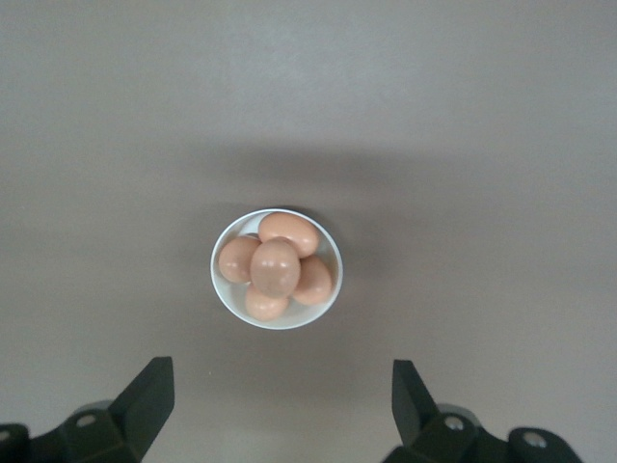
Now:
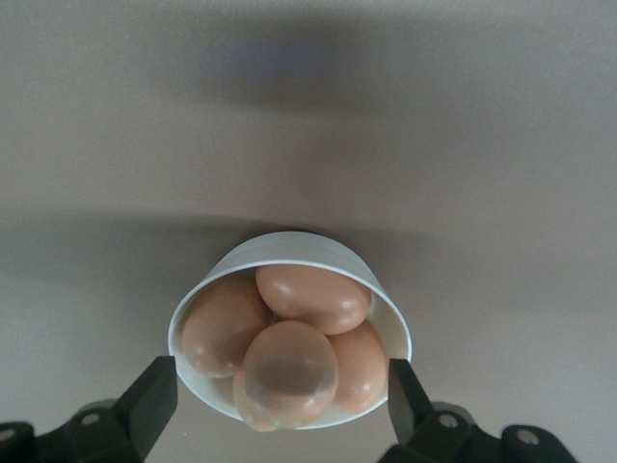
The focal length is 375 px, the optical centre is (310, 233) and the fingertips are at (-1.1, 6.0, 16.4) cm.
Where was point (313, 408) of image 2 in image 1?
[284, 287]
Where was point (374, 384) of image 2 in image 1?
[323, 289]
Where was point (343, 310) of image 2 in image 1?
[304, 241]
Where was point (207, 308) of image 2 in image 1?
[234, 242]
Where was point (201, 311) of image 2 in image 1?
[231, 243]
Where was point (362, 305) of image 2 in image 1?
[315, 240]
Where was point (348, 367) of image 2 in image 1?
[307, 276]
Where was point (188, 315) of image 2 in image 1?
[224, 246]
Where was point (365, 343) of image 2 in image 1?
[317, 265]
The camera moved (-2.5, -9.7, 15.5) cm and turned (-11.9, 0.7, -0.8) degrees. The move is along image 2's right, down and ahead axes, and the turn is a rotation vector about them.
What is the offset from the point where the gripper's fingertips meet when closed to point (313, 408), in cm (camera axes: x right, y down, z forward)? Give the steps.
In image 1: (284, 287)
Lens distortion: small
Without the rotation = (284, 287) rotated by (11.9, -0.7, 0.8) degrees = (279, 208)
Parallax in y = 208 - 408 = -200 px
Pixels from centre = 208 - 233 = -25 px
Depth = (focal length · move down - pixels from centre · move ahead) / parallax = (375 · (-9.7) - (-25) · 15.5) / (-200) = (-3637.5 - (-387.5)) / (-200) = -3250 / (-200) = 16.2 cm
Right of the camera = (x - centre x) · depth / focal length = (313 - 310) · 16.2 / 375 = 0.1 cm
Down from the camera = (y - centre y) · depth / focal length = (408 - 233) · 16.2 / 375 = 7.6 cm
From the fingertips = (right, down, depth) - fingertips = (0.1, 7.6, 16.2) - (-1.1, 6.0, 16.4) = (1.2, 1.6, -0.2) cm
Is that point where the fingertips would close? maybe
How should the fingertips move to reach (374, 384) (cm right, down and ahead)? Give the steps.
In image 1: (323, 289)
Lens distortion: small
Without the rotation = (323, 289) rotated by (11.9, -0.7, 0.8) degrees = (318, 211)
Parallax in y = 211 - 384 = -173 px
Pixels from centre = 211 - 233 = -22 px
Depth = (focal length · move down - pixels from centre · move ahead) / parallax = (375 · (-9.7) - (-22) · 15.5) / (-173) = (-3637.5 - (-341)) / (-173) = -3296.5 / (-173) = 19.1 cm
Right of the camera = (x - centre x) · depth / focal length = (374 - 310) · 19.1 / 375 = 3.3 cm
Down from the camera = (y - centre y) · depth / focal length = (384 - 233) · 19.1 / 375 = 7.7 cm
From the fingertips = (right, down, depth) - fingertips = (3.3, 7.7, 19.1) - (-1.1, 6.0, 16.4) = (4.4, 1.7, 2.7) cm
Is that point where the fingertips would close? no
